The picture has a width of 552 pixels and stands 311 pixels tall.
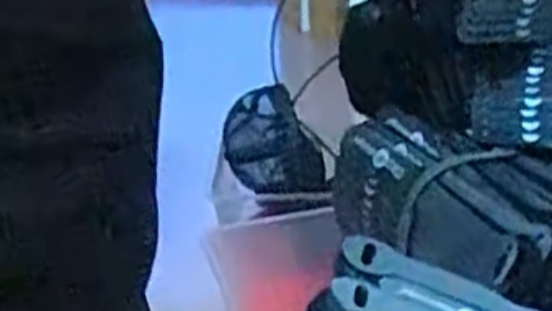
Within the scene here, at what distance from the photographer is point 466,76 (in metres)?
0.61

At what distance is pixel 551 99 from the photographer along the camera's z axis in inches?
22.81

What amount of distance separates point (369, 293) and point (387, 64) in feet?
1.08

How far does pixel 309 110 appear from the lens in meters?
1.46

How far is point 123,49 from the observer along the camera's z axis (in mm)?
452

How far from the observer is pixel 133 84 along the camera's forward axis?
470 mm

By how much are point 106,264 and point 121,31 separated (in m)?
0.14

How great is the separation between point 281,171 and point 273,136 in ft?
0.21

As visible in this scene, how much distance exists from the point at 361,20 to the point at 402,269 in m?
0.28

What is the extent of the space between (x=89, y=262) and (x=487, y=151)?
0.25m

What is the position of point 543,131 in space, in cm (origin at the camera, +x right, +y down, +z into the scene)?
(16.5, -1.5, 58.0)

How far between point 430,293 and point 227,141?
3.314 ft

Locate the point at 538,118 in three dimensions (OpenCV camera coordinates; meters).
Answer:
(0.163, -0.023, 0.585)

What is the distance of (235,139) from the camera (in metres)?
1.41

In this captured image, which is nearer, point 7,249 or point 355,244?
point 355,244

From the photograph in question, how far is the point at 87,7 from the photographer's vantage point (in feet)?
1.35

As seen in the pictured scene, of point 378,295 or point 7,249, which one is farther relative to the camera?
point 7,249

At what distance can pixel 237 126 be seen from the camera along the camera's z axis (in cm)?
139.7

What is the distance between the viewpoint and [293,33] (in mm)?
2603

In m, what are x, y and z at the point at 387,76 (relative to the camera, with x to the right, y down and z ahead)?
(0.083, -0.058, 0.706)
